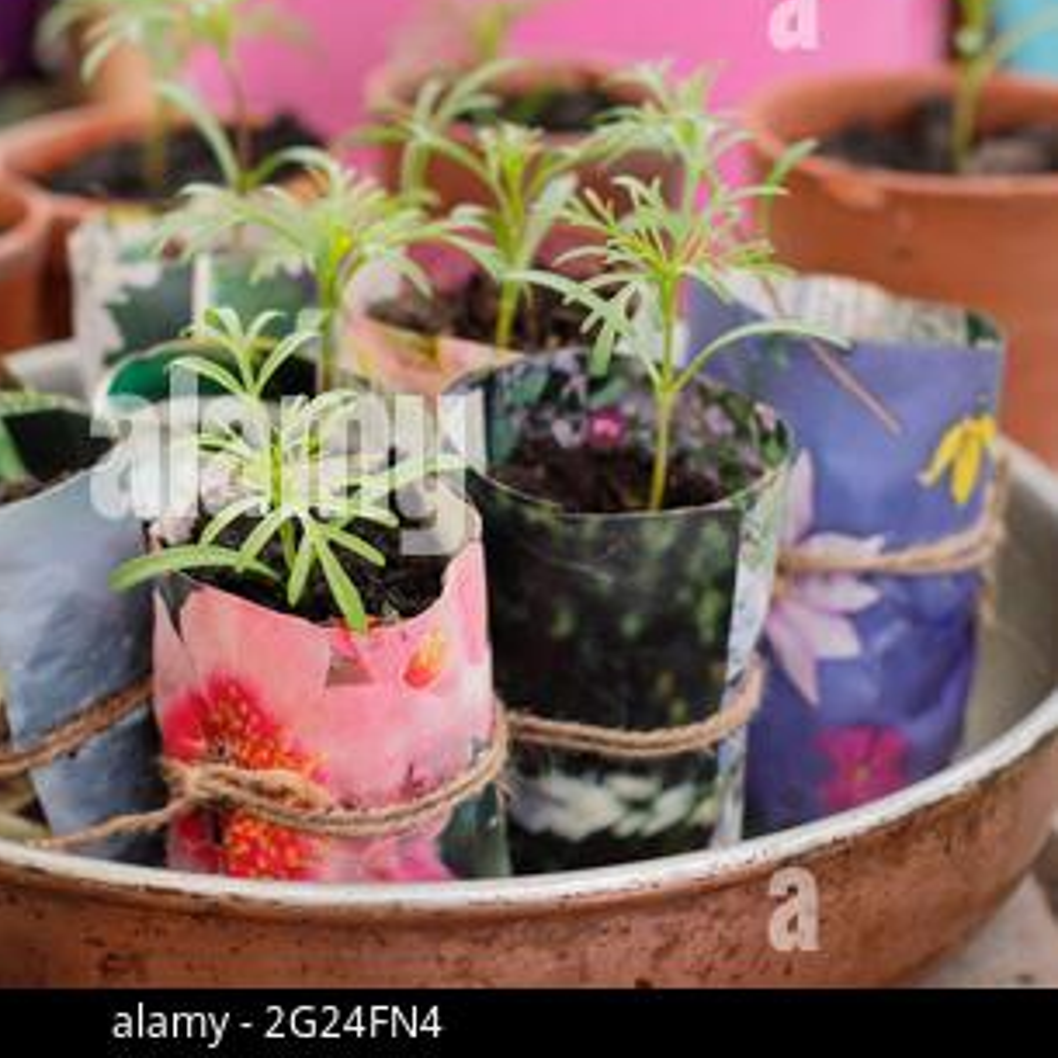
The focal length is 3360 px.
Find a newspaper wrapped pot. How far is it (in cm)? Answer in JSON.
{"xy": [858, 515], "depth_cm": 64.9}
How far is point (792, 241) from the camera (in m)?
0.797
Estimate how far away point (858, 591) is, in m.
0.654
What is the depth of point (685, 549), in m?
0.590
